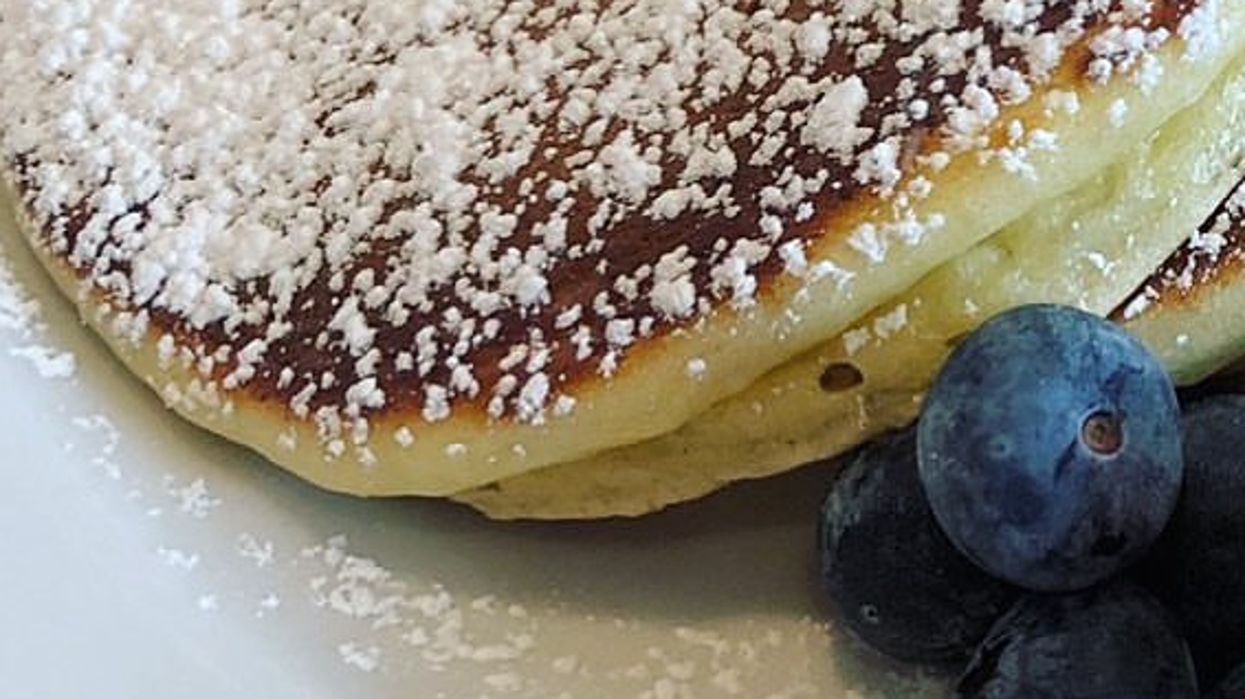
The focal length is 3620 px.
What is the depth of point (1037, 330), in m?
0.205
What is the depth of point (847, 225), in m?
0.210
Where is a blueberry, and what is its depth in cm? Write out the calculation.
Location: (1052, 447)
Endpoints: (1039, 306), (1063, 587)
Span in the image = √((1063 - 1039)² + (587 - 306)²) = 282 px
Actual span ≈ 1.6 cm
Distance from the camera = focal length · actual span / span in the image = 3620 · 1.6 / 282 = 20.5 cm
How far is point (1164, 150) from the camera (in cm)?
21.4
